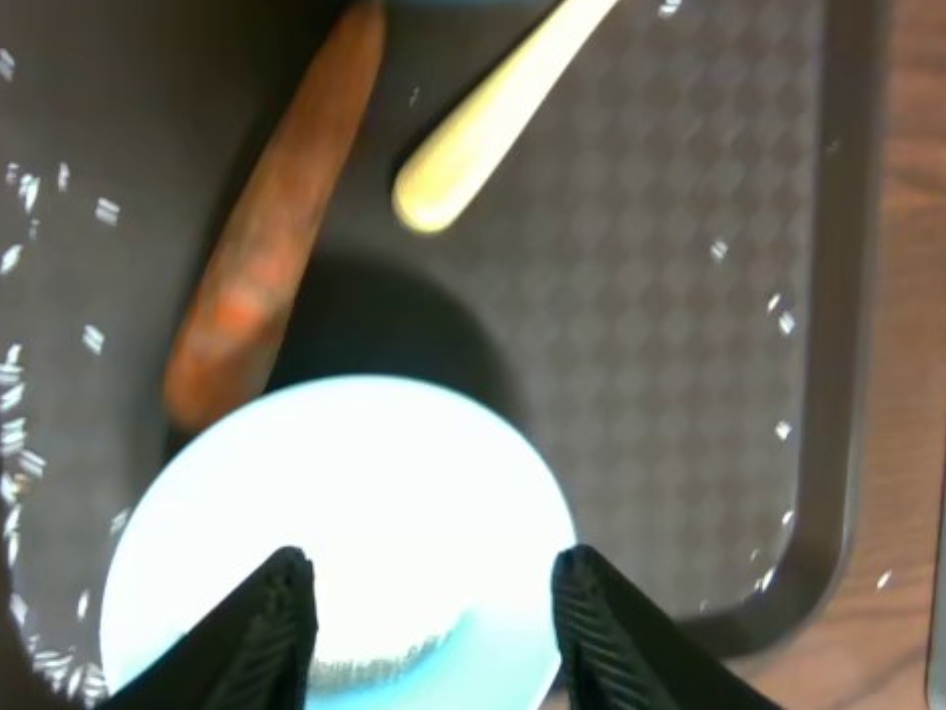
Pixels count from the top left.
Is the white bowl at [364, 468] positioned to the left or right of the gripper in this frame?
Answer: left
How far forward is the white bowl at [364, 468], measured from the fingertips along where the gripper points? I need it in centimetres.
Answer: 9.3
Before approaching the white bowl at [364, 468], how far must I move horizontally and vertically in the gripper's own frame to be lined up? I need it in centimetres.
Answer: 1.9 to the left / 4.9 down
